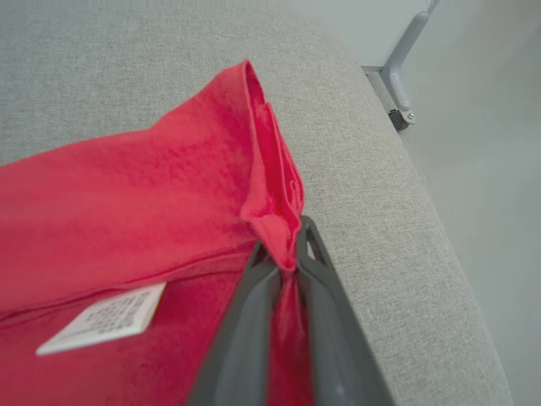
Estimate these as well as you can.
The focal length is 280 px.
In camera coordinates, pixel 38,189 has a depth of 13.8 centimetres.
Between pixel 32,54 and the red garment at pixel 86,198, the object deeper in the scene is pixel 32,54.
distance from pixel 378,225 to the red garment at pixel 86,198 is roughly 18.0 centimetres
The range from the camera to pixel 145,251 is 13.1 centimetres.
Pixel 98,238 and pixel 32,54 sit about 16.0 centimetres from each other.
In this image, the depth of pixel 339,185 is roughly 20.3 centimetres.
